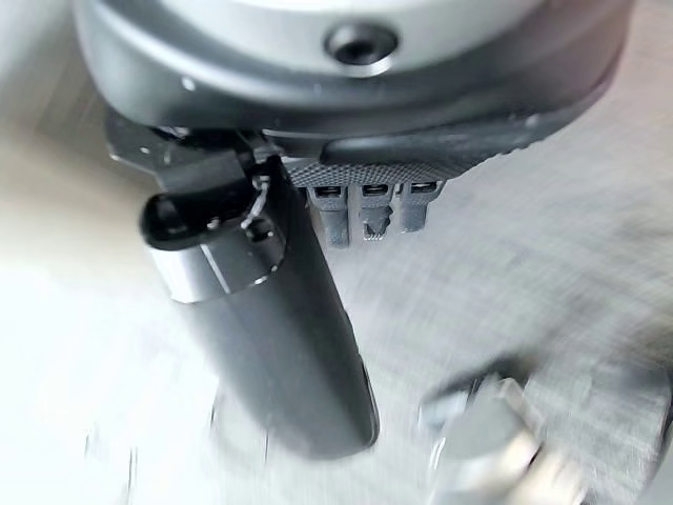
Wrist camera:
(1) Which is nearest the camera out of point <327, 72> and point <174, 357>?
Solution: point <327, 72>
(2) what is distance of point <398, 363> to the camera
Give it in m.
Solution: 0.584
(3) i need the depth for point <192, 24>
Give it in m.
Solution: 0.042
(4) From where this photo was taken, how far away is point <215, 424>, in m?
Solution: 0.680
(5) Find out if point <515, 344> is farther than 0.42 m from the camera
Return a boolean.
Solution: True
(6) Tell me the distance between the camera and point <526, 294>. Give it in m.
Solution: 0.551
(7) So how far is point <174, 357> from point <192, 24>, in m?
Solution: 0.800
